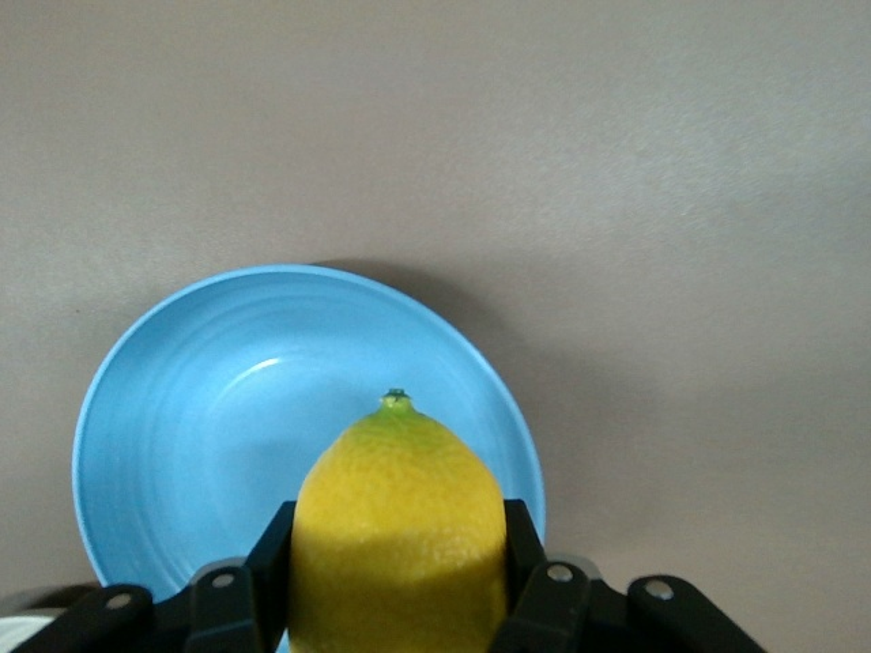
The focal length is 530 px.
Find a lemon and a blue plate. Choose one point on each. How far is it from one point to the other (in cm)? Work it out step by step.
Lemon: pixel (398, 538), depth ≈ 12.0 cm
Blue plate: pixel (215, 402), depth ≈ 23.4 cm
Difference in the image plane ≈ 9.1 cm
Depth difference = 23.4 − 12.0 = 11.4 cm
Straight-line distance = √(difference in the image plane² + depth difference²) = √(9.1² + 11.4²) = 14.6 cm
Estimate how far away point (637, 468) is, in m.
0.22
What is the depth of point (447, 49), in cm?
20.6
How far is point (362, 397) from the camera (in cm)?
22.7
